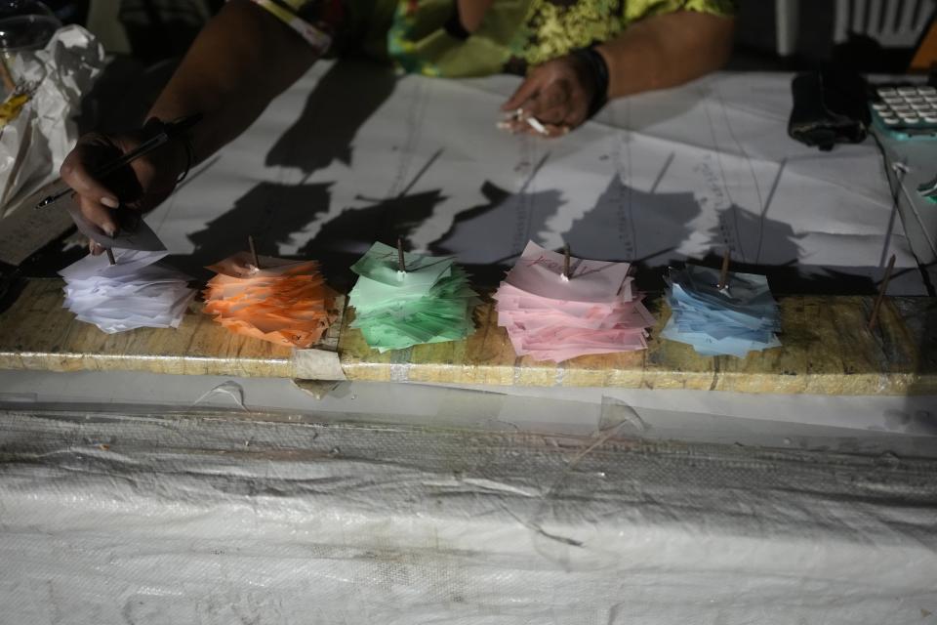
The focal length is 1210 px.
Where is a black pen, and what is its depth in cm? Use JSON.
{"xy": [133, 154], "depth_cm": 88.2}
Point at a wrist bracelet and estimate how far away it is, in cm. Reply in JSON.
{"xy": [595, 75], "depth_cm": 114.0}
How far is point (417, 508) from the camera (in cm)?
79.2
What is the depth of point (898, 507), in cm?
77.9
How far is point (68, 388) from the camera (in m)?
0.877
